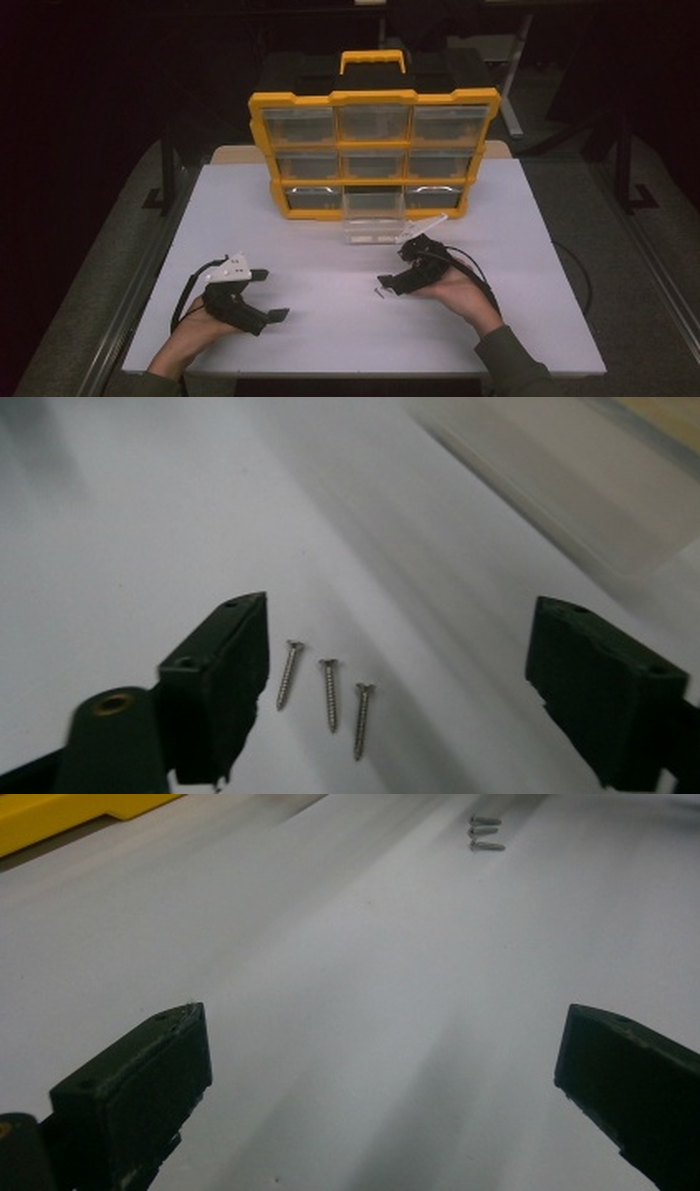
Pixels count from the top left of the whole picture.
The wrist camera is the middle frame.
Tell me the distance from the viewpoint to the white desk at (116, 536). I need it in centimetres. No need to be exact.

18 centimetres

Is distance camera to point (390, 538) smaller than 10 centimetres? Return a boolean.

false

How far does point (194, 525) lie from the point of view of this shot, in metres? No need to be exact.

0.17 metres

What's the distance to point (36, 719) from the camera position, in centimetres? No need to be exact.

15 centimetres

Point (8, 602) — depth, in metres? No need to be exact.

0.17 metres

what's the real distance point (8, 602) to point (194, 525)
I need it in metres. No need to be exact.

0.08 metres

